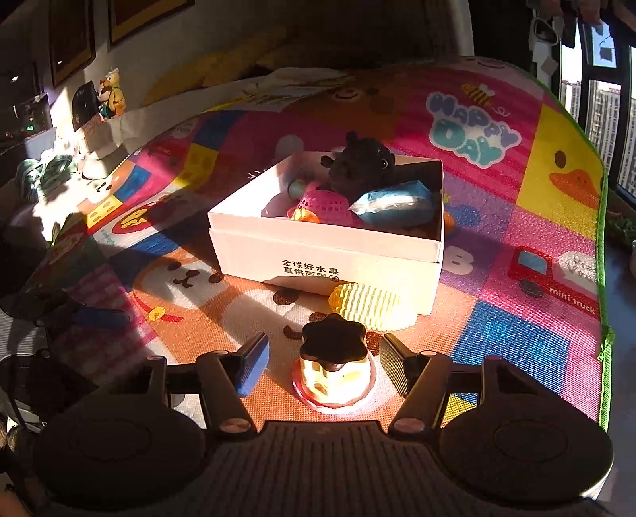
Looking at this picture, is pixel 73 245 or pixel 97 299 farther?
pixel 73 245

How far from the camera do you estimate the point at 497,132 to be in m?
0.336

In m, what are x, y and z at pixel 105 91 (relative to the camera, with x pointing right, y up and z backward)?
(-1.287, 1.049, -1.168)

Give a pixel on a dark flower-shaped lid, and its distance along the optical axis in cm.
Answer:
[332, 367], 12.1 cm

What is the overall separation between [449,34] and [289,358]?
30.50 inches

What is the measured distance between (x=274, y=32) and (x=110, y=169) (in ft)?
3.158

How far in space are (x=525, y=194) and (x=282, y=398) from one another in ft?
1.253

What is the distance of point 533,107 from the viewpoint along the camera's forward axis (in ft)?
1.042

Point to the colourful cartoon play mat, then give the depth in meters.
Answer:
[516,318], 0.208 meters

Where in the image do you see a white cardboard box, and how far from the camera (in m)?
[318, 254], 0.223 m

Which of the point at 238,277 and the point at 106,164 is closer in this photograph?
the point at 238,277

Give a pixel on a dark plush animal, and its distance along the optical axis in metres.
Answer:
(359, 165), 0.303 metres

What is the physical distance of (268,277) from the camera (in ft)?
0.848

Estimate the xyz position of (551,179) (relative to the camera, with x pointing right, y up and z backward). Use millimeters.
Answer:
(323, 124, -313)

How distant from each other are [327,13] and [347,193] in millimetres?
1093

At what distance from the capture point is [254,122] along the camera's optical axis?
0.455 m

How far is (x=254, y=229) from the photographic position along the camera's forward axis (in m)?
0.234

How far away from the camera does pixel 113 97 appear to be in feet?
3.854

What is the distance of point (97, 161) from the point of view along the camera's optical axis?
1079mm

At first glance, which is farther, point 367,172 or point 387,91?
point 387,91

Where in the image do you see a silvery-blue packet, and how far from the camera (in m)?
[393, 203], 0.247 m

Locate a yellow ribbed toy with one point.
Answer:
[367, 304]

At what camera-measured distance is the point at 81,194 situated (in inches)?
38.05
